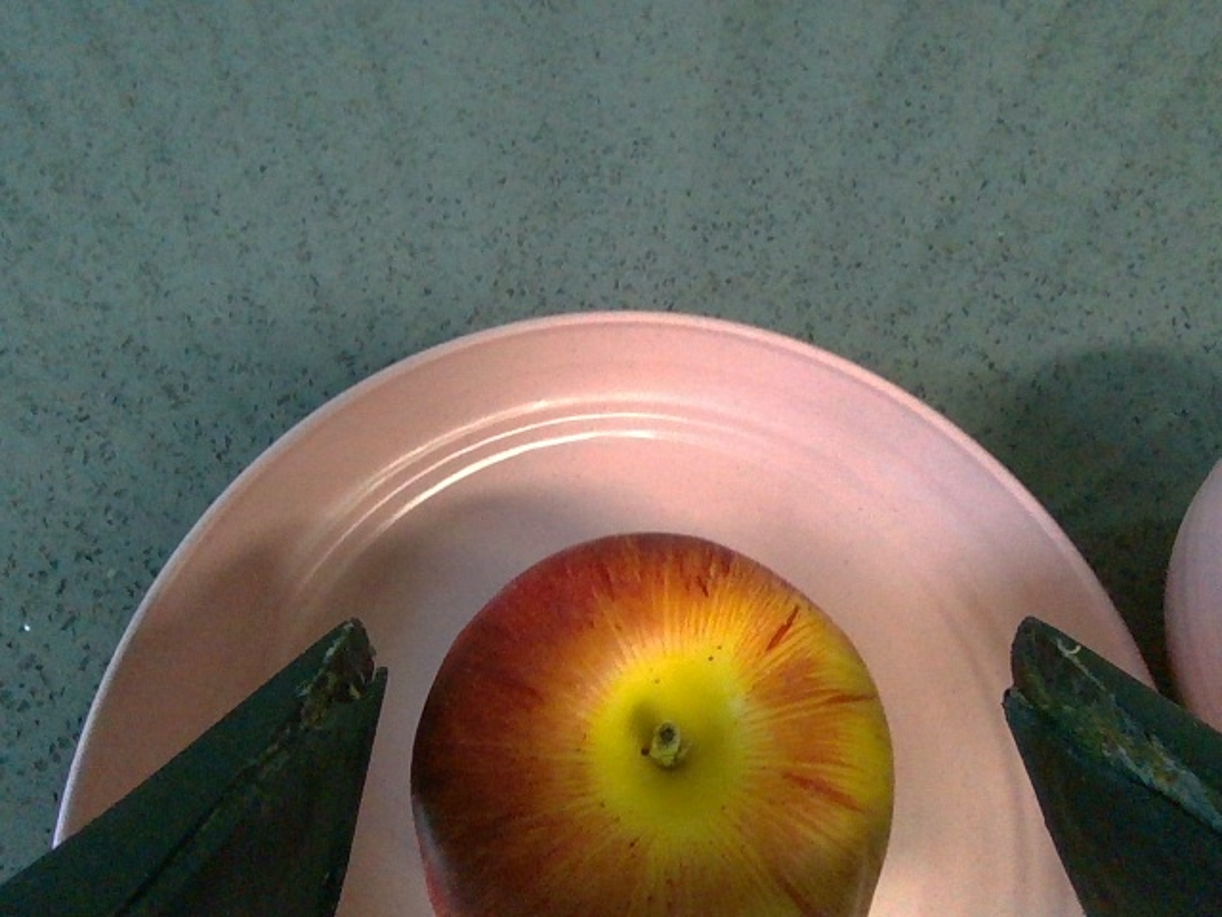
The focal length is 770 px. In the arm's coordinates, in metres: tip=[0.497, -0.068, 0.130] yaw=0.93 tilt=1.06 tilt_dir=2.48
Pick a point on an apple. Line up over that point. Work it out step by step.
Apple: at (652, 736)
Where the gripper would land: (677, 629)
Gap right in the picture ≈ -0.003 m
Gap up in the picture ≈ -0.014 m
Picture right, in the arm's axes = (cos(yaw), sin(yaw)) = (cos(0.93), sin(0.93)) = (0.598, 0.802)
Picture up, in the arm's axes = (-sin(yaw), cos(yaw)) = (-0.802, 0.598)
Move = gap right × picture right + gap up × picture up = -0.003 × (0.598, 0.802) + (-0.014) × (-0.802, 0.598) = (0.009, -0.011) m
Target = tip + move = (0.497, -0.068) + (0.009, -0.011) = (0.506, -0.079) m
Length of the move = √(0.009² + (-0.011)²) = 0.014 m
Already lined up (within 0.02 m)? 0.014 < 0.02, so yes
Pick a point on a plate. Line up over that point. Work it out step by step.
Plate: at (573, 430)
Where the gripper would land: (677, 629)
Gap right in the picture ≈ -0.015 m
Gap up in the picture ≈ 0.066 m
Picture right, in the arm's axes = (cos(yaw), sin(yaw)) = (cos(0.93), sin(0.93)) = (0.598, 0.802)
Picture up, in the arm's axes = (-sin(yaw), cos(yaw)) = (-0.802, 0.598)
Move = gap right × picture right + gap up × picture up = -0.015 × (0.598, 0.802) + 0.066 × (-0.802, 0.598) = (-0.062, 0.027) m
Target = tip + move = (0.497, -0.068) + (-0.062, 0.027) = (0.435, -0.041) m
Length of the move = √((-0.062)² + 0.027²) = 0.068 m
Already lined up (within 0.02 m)? 0.068 ≥ 0.02, so no
